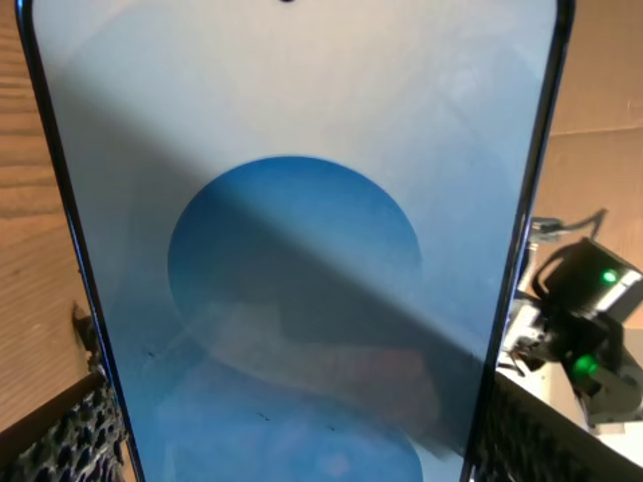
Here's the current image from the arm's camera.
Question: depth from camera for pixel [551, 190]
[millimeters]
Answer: 879 millimeters

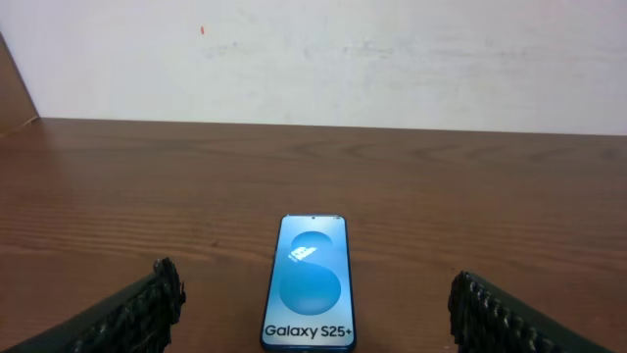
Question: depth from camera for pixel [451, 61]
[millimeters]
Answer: 550 millimeters

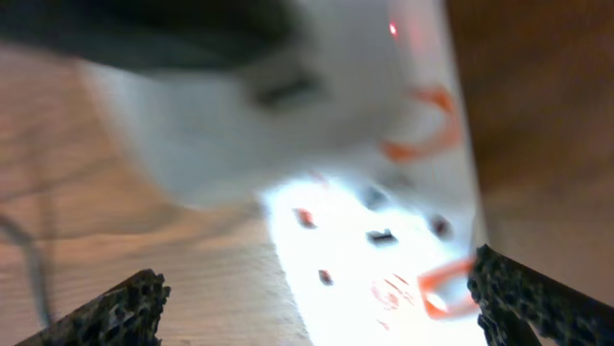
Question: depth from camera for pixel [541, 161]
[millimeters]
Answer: 102 millimeters

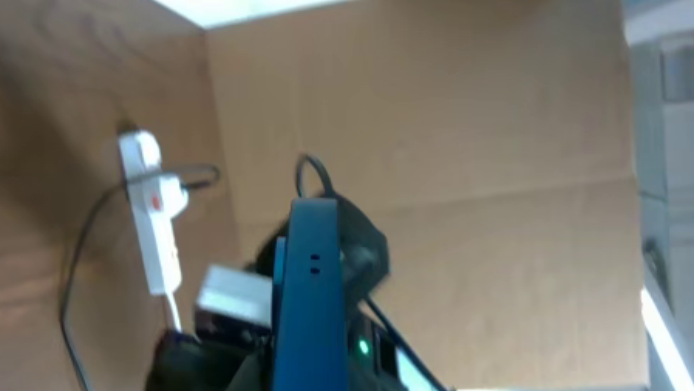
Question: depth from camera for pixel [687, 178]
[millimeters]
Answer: 2793 millimeters

